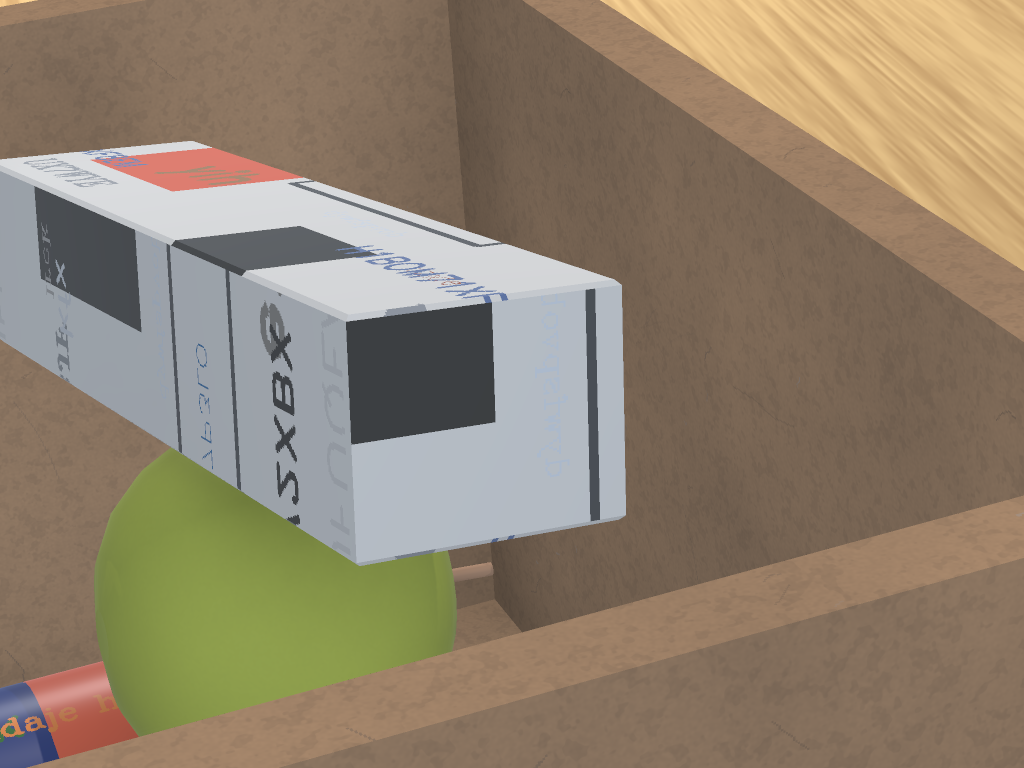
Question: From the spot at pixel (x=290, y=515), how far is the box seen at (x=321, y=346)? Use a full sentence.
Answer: The vector from the spot at pixel (x=290, y=515) to the box seen at (x=321, y=346) has a length of 1.3 inches.

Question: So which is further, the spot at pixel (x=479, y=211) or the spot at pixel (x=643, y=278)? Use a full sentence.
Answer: Of the spot at pixel (x=479, y=211) and the spot at pixel (x=643, y=278), the one sitting further away is the spot at pixel (x=479, y=211).

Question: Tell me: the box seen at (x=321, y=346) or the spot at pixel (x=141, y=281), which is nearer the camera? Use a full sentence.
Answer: Checking the box seen at (x=321, y=346) against the spot at pixel (x=141, y=281), the one with less depth is the box seen at (x=321, y=346).

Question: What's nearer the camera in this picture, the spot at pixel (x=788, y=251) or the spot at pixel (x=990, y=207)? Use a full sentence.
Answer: In the comparison between the spot at pixel (x=788, y=251) and the spot at pixel (x=990, y=207), the closer to the camera is the spot at pixel (x=788, y=251).

